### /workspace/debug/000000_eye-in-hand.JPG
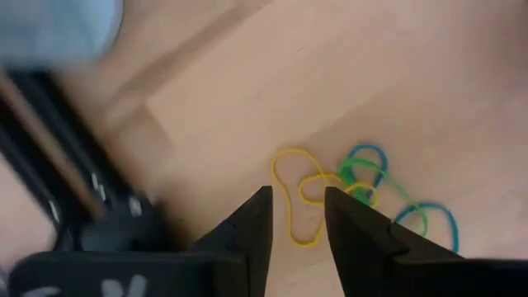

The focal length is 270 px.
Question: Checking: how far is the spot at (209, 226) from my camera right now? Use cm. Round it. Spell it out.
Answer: twenty-three centimetres

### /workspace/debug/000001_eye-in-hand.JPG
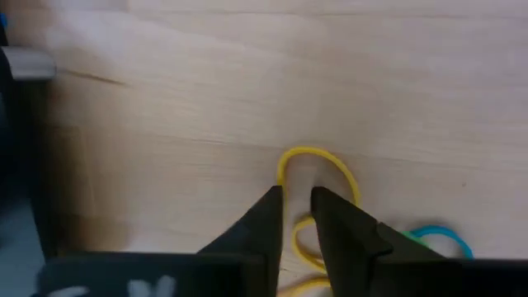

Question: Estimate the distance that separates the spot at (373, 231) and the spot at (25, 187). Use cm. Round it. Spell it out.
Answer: thirteen centimetres

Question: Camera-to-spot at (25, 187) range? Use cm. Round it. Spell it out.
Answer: ten centimetres

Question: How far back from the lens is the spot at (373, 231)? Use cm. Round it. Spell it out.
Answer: seven centimetres

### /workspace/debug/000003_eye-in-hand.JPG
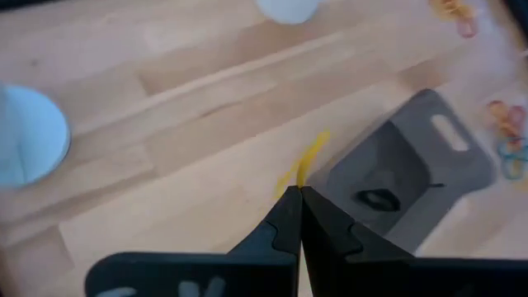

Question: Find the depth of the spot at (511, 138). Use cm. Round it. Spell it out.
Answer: forty-four centimetres

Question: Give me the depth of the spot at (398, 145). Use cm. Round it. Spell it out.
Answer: thirty-eight centimetres

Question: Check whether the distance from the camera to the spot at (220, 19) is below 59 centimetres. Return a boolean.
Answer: true

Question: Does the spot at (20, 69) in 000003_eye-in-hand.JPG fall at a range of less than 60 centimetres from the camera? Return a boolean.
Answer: true

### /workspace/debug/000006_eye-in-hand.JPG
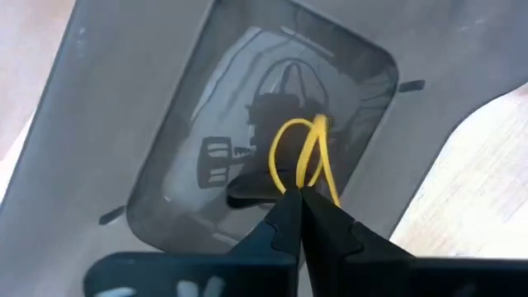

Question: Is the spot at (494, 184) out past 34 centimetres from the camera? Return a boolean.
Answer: false

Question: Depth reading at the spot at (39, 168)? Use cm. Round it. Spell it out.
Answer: seventeen centimetres

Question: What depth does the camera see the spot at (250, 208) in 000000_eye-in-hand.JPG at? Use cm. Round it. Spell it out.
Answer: eight centimetres

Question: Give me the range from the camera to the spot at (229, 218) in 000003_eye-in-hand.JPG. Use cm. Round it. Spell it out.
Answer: thirty-one centimetres

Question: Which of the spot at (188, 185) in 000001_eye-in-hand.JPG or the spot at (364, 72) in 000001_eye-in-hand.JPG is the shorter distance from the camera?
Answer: the spot at (364, 72) in 000001_eye-in-hand.JPG

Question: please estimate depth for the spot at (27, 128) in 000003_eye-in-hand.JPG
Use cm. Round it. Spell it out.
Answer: twenty-six centimetres

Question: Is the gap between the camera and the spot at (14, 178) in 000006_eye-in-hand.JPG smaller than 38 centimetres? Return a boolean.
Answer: true

